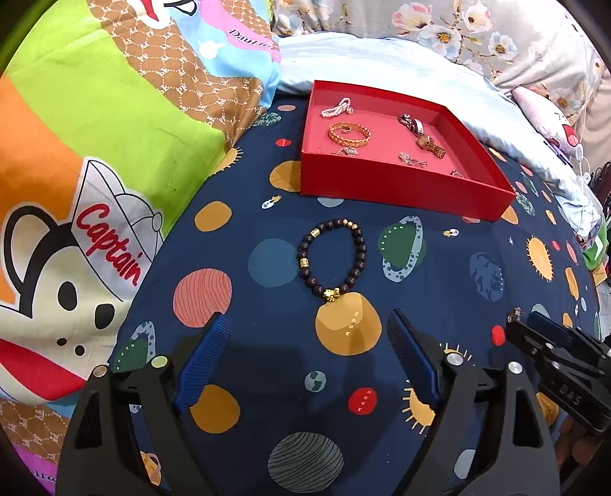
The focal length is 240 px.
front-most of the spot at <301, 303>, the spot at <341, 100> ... The spot at <301, 303>.
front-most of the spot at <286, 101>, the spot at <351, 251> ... The spot at <351, 251>.
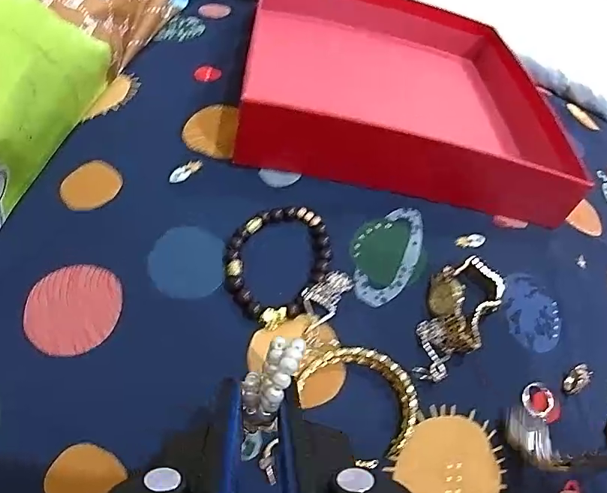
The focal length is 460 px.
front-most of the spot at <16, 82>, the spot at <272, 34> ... The spot at <16, 82>.
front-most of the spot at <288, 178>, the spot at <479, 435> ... The spot at <479, 435>.
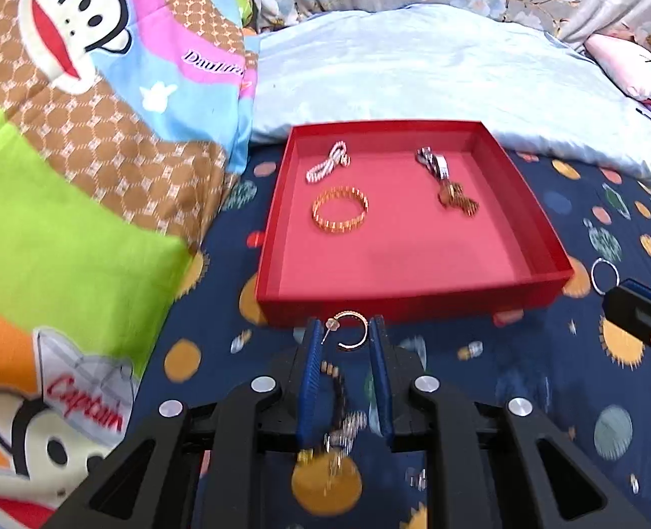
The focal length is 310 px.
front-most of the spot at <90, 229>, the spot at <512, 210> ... The spot at <90, 229>.
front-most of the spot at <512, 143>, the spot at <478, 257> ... The spot at <478, 257>.
